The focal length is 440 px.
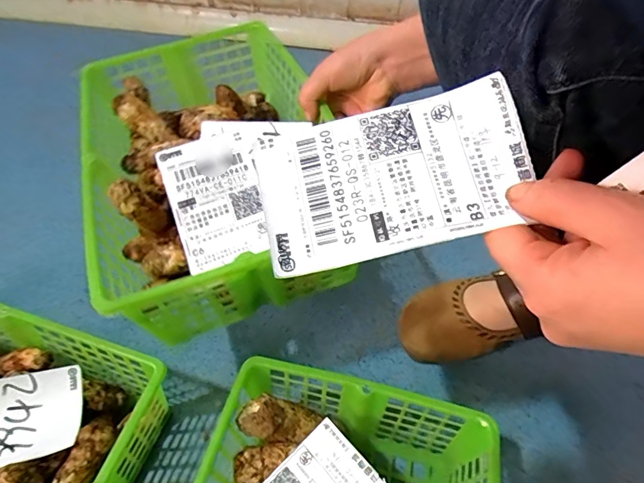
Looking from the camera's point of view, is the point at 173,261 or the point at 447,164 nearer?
the point at 447,164

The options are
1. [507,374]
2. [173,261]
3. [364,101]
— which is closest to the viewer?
[173,261]

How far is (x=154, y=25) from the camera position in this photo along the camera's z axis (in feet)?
3.52

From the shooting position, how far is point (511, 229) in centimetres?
19.6

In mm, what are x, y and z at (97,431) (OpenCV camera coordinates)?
(-195, 166, 380)

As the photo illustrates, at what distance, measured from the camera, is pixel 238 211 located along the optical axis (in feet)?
1.21

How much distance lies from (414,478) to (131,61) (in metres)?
0.56

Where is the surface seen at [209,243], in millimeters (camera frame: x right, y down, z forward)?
(-93, 1, 360)

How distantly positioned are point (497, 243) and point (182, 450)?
0.38 m

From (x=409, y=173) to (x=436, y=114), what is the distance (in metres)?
0.04

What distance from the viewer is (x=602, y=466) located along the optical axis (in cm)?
42.7

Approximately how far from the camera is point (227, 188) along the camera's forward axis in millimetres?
377

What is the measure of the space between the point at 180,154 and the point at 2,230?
448 millimetres

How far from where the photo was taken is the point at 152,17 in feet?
3.45

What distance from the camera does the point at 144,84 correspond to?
53.0 cm

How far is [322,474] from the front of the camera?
0.35 metres

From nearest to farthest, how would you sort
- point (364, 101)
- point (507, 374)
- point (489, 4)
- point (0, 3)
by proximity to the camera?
point (489, 4)
point (364, 101)
point (507, 374)
point (0, 3)

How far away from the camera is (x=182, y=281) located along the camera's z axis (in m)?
0.30

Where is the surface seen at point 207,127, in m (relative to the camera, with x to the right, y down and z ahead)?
(-0.124, -0.123, 0.473)

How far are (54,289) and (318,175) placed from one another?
1.647 ft

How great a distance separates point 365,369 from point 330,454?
0.14 metres

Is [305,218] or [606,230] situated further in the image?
[305,218]

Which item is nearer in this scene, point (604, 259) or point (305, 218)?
point (604, 259)
